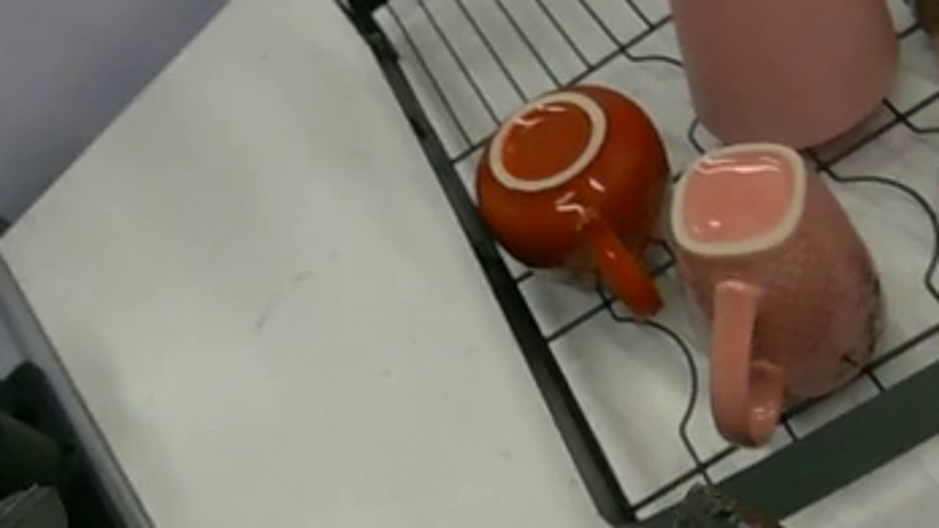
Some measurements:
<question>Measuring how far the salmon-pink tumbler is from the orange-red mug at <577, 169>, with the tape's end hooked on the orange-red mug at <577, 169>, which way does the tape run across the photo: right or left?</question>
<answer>Right</answer>
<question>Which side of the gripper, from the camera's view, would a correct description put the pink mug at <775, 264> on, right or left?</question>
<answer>Right</answer>
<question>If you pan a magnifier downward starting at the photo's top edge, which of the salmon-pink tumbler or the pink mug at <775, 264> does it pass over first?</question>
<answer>The salmon-pink tumbler</answer>
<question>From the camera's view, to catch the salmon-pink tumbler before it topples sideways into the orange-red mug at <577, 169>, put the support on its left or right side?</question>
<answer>Left</answer>
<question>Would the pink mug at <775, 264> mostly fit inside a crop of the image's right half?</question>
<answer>Yes</answer>
